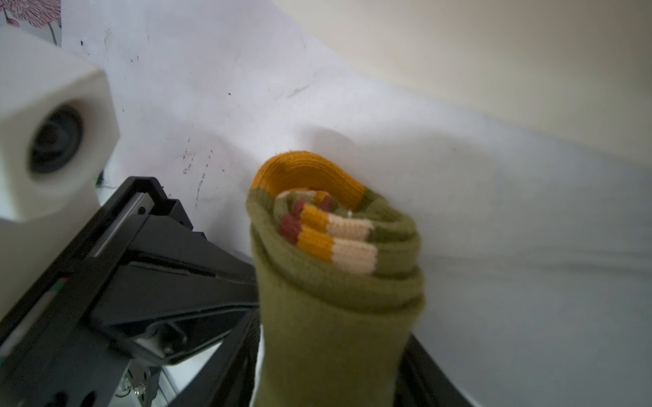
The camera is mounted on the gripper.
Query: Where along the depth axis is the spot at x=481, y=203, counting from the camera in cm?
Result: About 7.8 centimetres.
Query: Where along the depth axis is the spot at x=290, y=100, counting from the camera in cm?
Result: About 11.4 centimetres.
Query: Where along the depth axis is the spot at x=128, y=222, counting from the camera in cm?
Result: About 10.4 centimetres.
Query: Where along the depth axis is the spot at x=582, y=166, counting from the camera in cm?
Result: About 6.4 centimetres.
